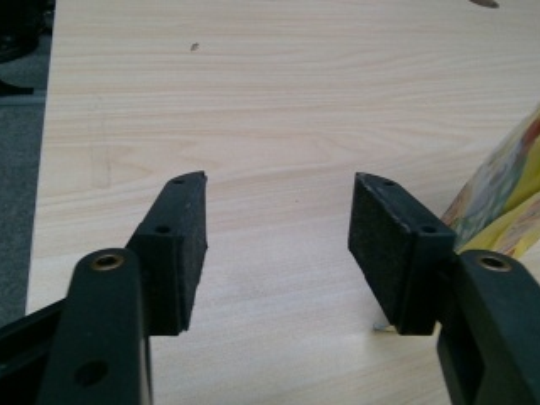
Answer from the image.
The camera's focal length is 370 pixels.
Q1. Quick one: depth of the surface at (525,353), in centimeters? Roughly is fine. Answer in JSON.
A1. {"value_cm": 5}

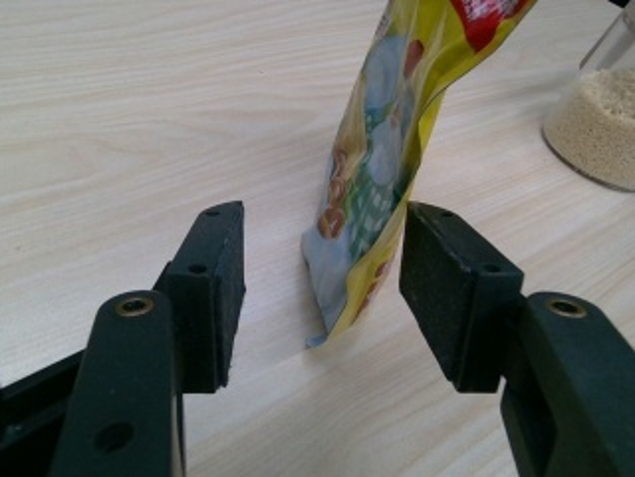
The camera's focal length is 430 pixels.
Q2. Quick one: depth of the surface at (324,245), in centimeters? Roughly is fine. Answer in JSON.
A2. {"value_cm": 16}

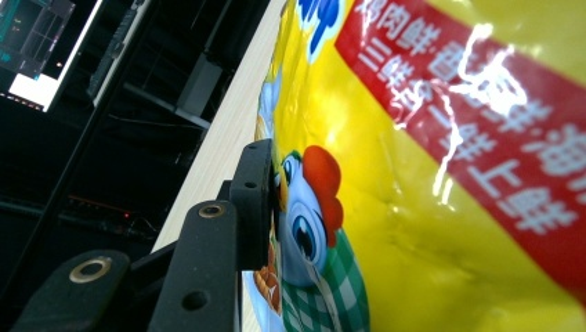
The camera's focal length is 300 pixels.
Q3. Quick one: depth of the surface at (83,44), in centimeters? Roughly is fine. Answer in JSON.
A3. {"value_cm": 141}

